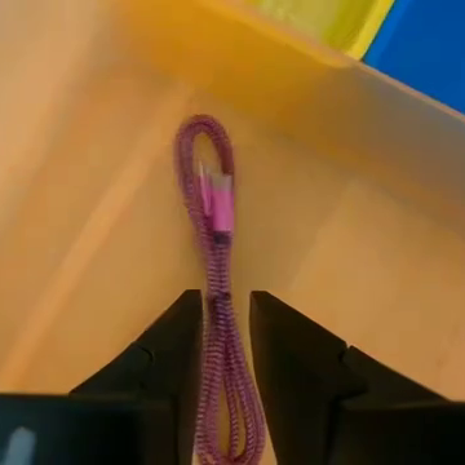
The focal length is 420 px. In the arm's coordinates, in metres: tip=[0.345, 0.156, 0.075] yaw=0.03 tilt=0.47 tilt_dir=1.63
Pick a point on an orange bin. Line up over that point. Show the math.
Orange bin: pixel (18, 258)
Going straight down, the gripper lands at: (201, 300)
Offset right in the image ~ -0.083 m
Offset up in the image ~ 0.020 m
Image right, in the arm's axes = (cos(yaw), sin(yaw)) = (cos(0.03), sin(0.03)) = (1.000, 0.030)
Image up, in the arm's axes = (-sin(yaw), cos(yaw)) = (-0.030, 1.000)
Move = offset right * image right + offset up * image up = -0.083 * (1.000, 0.030) + 0.020 * (-0.030, 1.000) = (-0.084, 0.018) m
Goal = tip + move = (0.345, 0.156) + (-0.084, 0.018) = (0.261, 0.174) m
Distance to move = sqrt((-0.084)**2 + 0.018**2) = 0.086 m
Lined up to begin with (within 0.02 m)? 0.086 >= 0.02, so no
